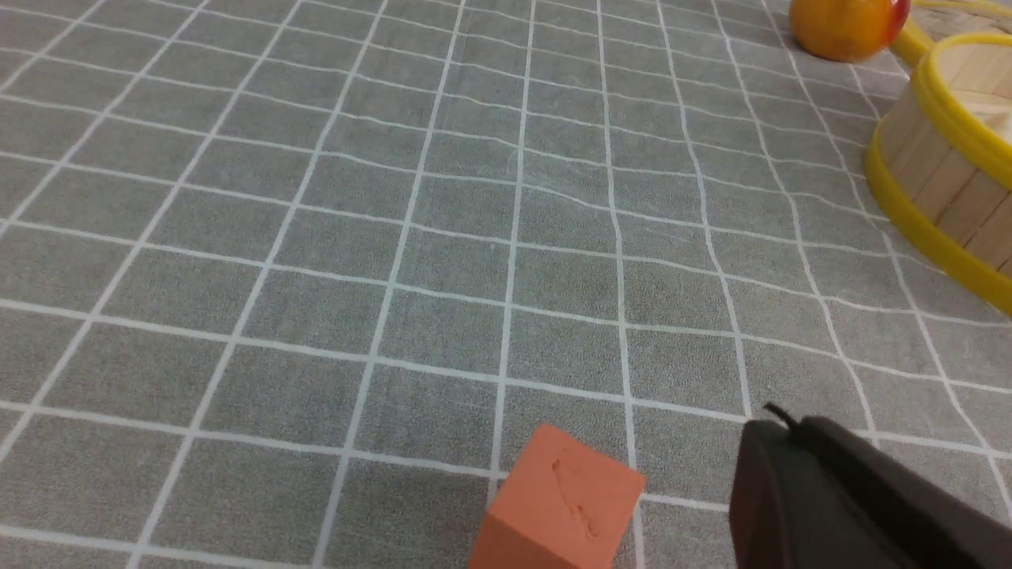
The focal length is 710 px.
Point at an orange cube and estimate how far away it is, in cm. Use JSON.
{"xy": [560, 510], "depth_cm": 18.9}
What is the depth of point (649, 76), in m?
0.471
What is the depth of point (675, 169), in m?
0.391
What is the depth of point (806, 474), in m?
0.094
